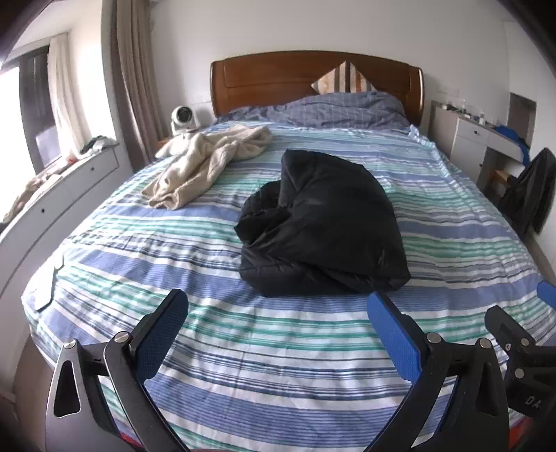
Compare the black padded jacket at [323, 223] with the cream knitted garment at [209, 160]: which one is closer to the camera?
The black padded jacket
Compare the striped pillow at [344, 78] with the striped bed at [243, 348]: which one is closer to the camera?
The striped bed
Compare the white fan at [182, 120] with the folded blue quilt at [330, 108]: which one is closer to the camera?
The folded blue quilt
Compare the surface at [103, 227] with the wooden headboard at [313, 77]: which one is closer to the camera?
The surface at [103, 227]
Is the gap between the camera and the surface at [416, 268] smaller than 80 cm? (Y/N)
Y
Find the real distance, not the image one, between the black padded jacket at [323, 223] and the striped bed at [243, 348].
20.8 cm
